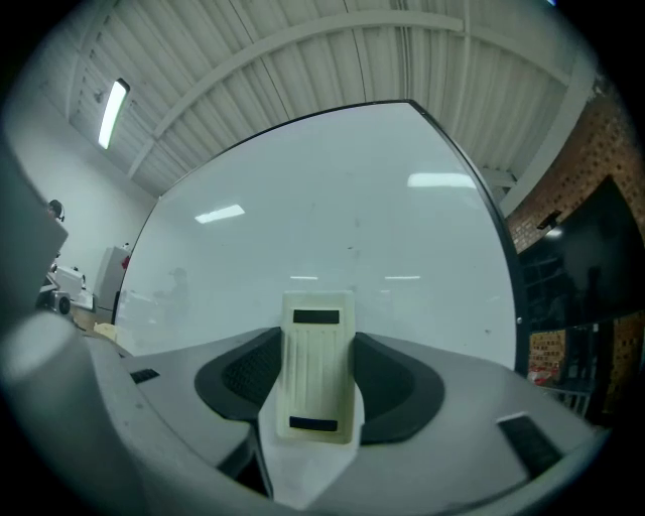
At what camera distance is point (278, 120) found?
111.9 centimetres

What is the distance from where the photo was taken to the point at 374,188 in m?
0.16

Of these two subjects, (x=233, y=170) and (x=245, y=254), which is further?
(x=233, y=170)

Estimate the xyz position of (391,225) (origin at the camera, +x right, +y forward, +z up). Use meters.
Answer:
(0.068, 0.138, 0.031)

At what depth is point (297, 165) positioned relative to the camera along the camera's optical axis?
22.2cm

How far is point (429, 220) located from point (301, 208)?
14.1 cm

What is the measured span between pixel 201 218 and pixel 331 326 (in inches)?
12.69

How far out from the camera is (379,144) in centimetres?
19.1

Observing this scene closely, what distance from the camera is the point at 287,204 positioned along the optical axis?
191 millimetres

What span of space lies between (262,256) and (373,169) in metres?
0.17

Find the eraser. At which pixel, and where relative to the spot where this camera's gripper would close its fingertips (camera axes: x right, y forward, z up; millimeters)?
(318, 364), offset (6, -21, -15)

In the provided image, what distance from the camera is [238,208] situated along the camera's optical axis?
0.22 m

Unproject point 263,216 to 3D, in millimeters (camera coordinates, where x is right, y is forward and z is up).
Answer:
(-77, 196, 55)

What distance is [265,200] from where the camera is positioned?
0.686 feet

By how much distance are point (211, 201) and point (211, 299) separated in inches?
8.74

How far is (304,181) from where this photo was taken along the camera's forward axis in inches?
7.86

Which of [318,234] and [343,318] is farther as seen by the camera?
[318,234]

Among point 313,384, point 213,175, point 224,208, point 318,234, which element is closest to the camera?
point 313,384
